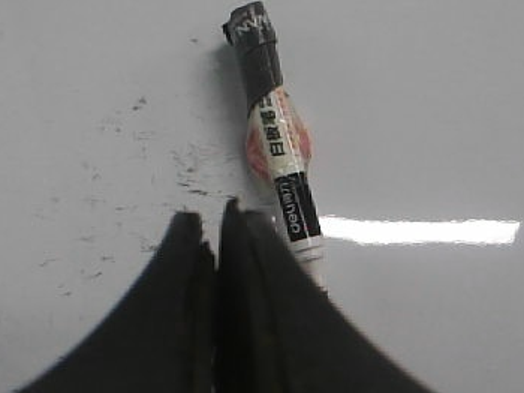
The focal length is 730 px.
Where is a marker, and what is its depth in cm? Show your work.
Pixel: (277, 137)
Edges: (248, 151), (309, 139)
Size in the image = sqrt((309 - 248)**2 + (151 - 139)**2) = 62 px
Physical size ~ 2.8 cm
Distance from the camera = focal length * physical size / size in the image = 730 * 2.8 / 62 = 33.0 cm
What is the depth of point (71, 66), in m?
0.353
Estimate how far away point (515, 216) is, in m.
0.337
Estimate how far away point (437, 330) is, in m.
0.326
